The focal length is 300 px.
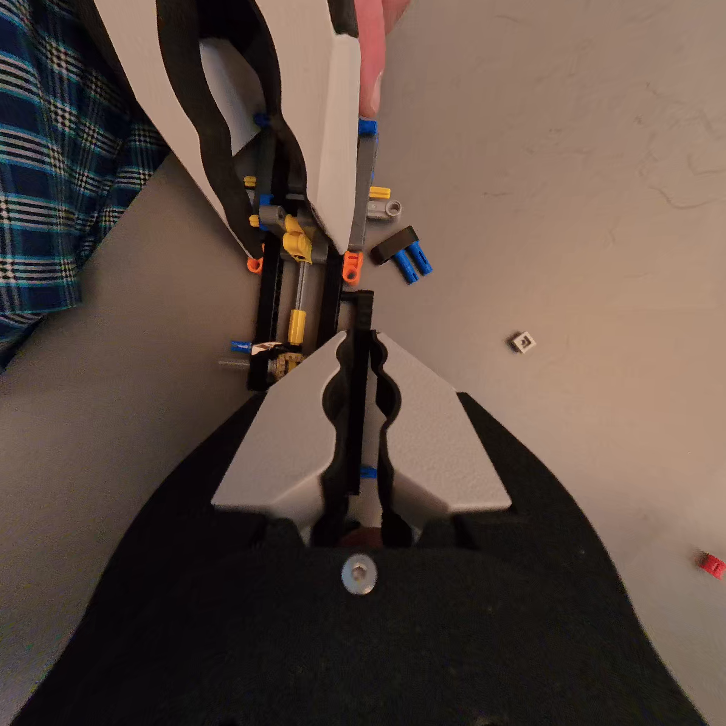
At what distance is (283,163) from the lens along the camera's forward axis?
14.7 centimetres

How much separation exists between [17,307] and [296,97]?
0.125m

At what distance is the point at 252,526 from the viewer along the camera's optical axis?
2.34 inches

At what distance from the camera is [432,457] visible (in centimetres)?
7.4

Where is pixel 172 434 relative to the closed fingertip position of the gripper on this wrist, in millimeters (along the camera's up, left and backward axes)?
(-53, 102, -9)

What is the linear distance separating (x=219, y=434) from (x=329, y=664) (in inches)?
2.20

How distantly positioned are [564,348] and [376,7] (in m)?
0.155

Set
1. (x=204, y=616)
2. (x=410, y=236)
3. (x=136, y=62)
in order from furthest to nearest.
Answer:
(x=410, y=236) → (x=136, y=62) → (x=204, y=616)

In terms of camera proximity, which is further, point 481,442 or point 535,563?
point 481,442

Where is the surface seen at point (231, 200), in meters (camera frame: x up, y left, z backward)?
(0.067, 0.054, -0.126)

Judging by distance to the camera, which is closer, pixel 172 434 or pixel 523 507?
pixel 523 507

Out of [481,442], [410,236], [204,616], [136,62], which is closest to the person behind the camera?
[204,616]

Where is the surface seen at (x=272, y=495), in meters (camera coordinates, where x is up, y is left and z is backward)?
(-0.028, 0.019, -0.065)

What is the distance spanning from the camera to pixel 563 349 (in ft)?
0.501

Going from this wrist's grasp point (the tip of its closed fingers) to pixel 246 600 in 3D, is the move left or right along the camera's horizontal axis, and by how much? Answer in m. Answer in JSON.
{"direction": "left", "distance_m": 0.018}

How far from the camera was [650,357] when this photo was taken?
0.151 meters

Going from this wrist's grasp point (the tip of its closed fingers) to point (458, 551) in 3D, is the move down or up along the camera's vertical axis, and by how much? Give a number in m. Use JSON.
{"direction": "down", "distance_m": 0.047}

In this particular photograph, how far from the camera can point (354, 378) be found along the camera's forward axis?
6.03 inches

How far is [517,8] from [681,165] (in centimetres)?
10.9

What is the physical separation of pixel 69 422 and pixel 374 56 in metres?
0.220

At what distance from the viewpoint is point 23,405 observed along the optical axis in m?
0.163

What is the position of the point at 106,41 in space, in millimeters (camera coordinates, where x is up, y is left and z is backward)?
(102, 81, -97)

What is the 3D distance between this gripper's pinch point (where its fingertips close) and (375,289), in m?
0.024

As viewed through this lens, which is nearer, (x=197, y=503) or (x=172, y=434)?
(x=197, y=503)

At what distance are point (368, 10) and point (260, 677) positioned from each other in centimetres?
16.4

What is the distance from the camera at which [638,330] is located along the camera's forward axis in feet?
0.494

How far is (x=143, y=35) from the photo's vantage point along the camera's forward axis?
9.3 centimetres
